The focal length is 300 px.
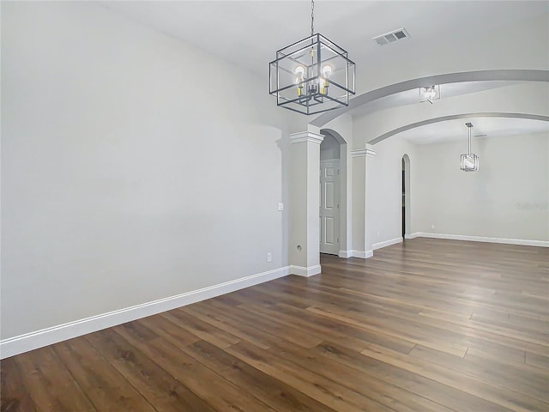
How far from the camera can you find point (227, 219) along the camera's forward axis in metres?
4.04

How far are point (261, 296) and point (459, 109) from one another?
4.81 meters

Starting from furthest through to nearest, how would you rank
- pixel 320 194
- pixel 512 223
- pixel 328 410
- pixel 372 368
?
1. pixel 512 223
2. pixel 320 194
3. pixel 372 368
4. pixel 328 410

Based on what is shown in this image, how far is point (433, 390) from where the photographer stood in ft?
6.37

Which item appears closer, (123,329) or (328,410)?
(328,410)

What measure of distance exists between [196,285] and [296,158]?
8.40 feet

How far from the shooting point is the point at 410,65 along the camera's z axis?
364 centimetres

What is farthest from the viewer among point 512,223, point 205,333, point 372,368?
point 512,223

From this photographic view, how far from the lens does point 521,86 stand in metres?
5.01

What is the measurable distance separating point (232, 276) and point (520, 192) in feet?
28.0

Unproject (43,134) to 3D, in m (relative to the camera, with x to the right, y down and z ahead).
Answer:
(-1.97, -0.61, 2.56)

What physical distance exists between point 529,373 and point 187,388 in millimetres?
2402

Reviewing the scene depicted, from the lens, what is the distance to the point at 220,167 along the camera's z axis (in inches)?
155

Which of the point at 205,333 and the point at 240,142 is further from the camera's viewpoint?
the point at 240,142

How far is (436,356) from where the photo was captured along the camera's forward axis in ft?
7.80

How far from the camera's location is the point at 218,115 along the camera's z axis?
3.91 m

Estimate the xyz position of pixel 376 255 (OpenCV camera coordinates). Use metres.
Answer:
(2.26, 1.10, 6.68)

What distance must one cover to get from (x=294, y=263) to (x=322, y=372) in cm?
286

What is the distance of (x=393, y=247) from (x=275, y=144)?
4733 millimetres

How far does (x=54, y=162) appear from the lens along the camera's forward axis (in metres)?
2.62

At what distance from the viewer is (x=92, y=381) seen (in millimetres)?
2084

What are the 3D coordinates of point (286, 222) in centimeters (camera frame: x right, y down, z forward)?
(21, 28, 495)

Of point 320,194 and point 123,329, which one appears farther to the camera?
point 320,194
